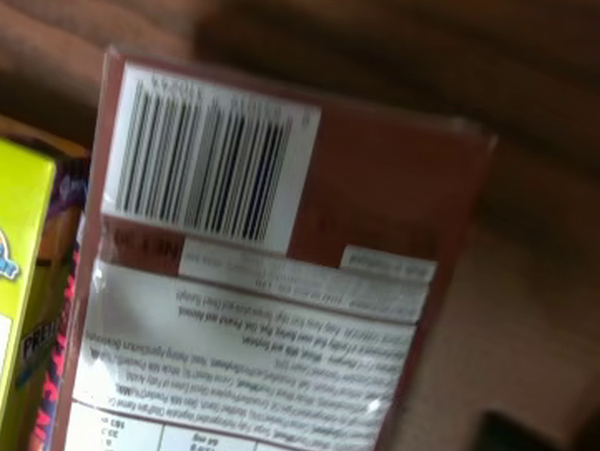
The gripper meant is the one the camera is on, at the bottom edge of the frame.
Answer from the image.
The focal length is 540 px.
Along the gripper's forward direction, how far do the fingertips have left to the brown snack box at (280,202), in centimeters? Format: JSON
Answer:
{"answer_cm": 2.4}
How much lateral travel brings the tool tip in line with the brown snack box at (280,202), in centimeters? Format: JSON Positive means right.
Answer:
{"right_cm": 1.2}
